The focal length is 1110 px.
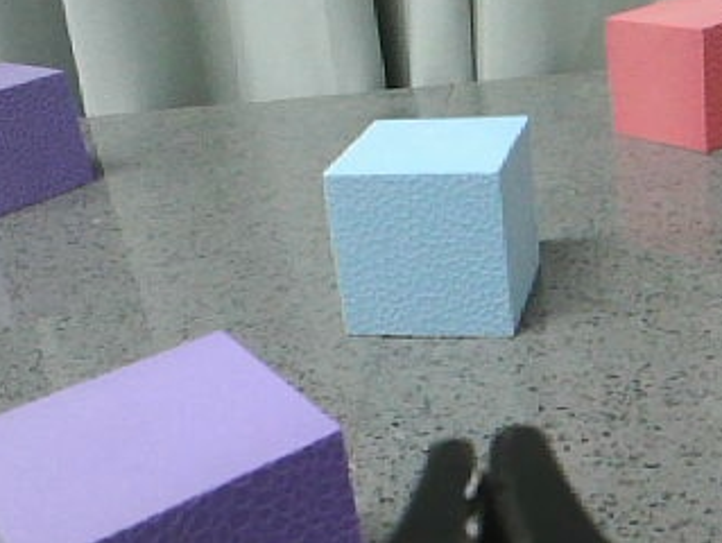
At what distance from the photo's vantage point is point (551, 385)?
13.38 inches

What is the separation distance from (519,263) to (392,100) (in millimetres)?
308

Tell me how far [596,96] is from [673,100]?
0.360ft

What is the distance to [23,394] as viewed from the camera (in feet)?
1.28

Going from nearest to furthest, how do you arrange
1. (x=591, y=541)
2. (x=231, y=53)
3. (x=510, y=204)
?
(x=591, y=541) → (x=510, y=204) → (x=231, y=53)

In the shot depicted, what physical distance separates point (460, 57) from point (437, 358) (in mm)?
368

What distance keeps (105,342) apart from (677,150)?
0.901 ft

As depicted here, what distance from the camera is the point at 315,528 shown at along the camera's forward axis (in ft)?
0.73

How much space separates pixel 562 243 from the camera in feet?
1.44

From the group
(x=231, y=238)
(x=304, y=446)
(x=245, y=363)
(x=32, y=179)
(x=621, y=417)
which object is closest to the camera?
(x=304, y=446)

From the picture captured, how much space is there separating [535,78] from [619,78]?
0.14 m

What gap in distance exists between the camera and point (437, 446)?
11.3 centimetres

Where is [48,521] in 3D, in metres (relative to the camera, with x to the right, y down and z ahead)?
(-0.054, 0.044, 0.207)

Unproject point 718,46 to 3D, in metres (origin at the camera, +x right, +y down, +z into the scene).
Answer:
(0.163, -0.103, 0.493)

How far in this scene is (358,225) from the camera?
372 mm

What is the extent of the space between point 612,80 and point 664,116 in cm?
3.6

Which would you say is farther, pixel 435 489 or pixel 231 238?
pixel 231 238

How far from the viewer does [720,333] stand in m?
0.35

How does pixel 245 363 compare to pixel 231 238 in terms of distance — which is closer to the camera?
pixel 245 363

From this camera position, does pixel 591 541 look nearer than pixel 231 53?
Yes

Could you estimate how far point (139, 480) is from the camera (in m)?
0.21

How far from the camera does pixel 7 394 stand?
0.39 meters

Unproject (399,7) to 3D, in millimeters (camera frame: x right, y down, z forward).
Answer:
(24, -169, 708)
